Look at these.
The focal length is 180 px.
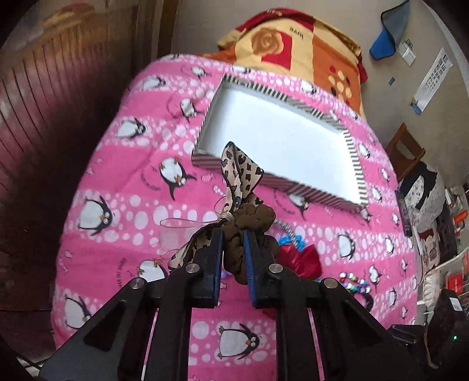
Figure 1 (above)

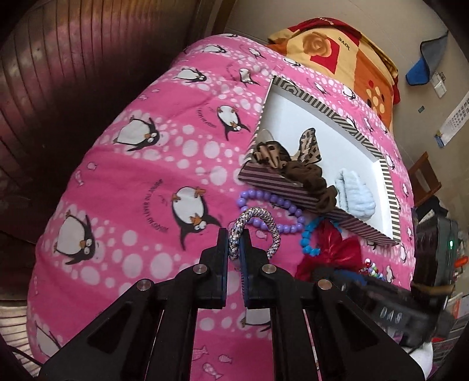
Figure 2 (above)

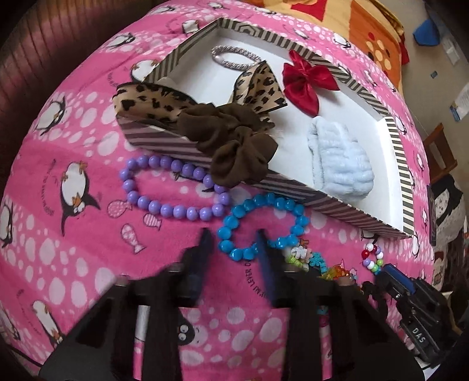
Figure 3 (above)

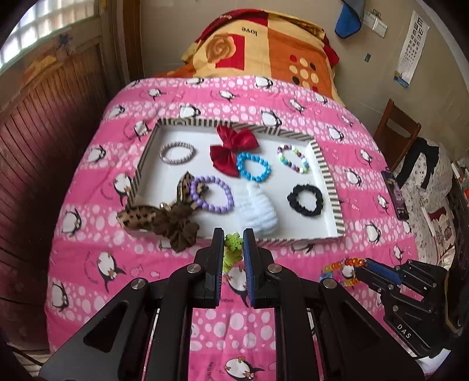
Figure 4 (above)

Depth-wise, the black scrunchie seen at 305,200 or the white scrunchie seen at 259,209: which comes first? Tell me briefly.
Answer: The white scrunchie.
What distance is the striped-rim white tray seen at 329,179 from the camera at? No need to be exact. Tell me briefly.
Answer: I'd estimate 0.30 m.
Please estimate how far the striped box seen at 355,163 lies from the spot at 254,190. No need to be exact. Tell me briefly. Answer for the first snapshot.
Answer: Approximately 0.27 m.
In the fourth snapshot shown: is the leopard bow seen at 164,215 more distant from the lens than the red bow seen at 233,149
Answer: No.
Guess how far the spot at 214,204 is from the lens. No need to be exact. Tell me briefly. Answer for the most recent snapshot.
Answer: It's 0.28 m away.
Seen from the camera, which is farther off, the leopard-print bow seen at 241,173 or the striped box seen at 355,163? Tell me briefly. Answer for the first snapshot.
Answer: Looks like the striped box.
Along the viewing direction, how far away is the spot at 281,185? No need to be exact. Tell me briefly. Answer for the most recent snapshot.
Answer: Estimated at 0.31 m.
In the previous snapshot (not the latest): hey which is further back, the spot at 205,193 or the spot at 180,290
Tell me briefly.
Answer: I'd go with the spot at 205,193.
